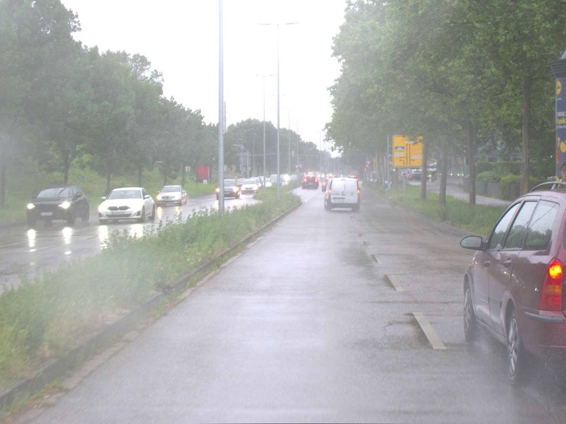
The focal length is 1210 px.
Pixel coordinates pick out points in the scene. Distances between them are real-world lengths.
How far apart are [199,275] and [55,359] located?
8306mm

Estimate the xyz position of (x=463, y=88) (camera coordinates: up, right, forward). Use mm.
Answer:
(5052, 7413, 49609)

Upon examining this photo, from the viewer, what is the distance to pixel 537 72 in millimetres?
35525

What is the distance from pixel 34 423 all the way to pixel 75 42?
5640 centimetres

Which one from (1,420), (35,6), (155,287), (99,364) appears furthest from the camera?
(35,6)

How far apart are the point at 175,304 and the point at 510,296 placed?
7105 mm

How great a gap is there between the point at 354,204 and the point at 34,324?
180 ft

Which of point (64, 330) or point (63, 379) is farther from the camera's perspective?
point (64, 330)

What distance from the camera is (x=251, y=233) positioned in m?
29.4

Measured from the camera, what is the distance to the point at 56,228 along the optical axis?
50574mm

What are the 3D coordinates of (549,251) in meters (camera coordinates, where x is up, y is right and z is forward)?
(-0.25, 1.73, 7.88)

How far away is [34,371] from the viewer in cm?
844

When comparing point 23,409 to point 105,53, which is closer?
point 23,409

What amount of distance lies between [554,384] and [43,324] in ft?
12.1

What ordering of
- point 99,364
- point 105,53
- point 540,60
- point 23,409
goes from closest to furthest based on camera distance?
point 23,409
point 99,364
point 540,60
point 105,53

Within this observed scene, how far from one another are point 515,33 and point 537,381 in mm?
27363

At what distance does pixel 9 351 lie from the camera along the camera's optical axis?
8.22 meters

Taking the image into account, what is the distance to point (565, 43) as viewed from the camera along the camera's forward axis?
111 feet

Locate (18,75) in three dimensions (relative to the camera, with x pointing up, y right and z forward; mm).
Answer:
(5613, -10941, 50293)

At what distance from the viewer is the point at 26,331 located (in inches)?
342

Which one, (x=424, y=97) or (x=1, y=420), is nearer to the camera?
(x=1, y=420)

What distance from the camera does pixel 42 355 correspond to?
8.85m

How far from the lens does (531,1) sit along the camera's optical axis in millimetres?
34660
